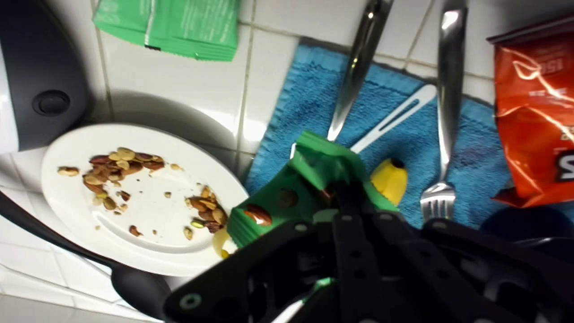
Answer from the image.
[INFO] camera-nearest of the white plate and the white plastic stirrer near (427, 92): The white plastic stirrer
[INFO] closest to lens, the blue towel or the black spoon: The blue towel
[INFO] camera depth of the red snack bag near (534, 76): 19.8 centimeters
